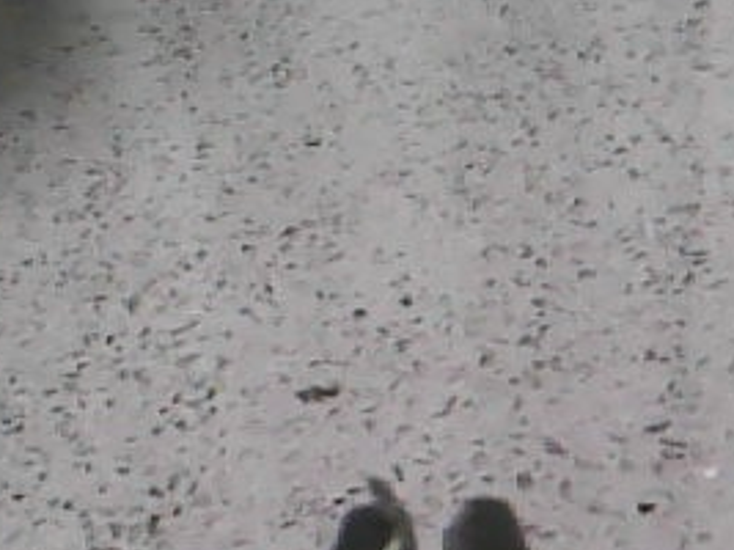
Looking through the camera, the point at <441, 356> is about 20 centimetres away.
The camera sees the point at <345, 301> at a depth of 21 centimetres.
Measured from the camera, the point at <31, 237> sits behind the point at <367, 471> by 5 centimetres.
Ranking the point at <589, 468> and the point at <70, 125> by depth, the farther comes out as the point at <70, 125>.
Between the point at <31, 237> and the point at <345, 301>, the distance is 6 centimetres.
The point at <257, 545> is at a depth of 17 centimetres.
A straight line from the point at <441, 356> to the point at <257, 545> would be 4 centimetres long.
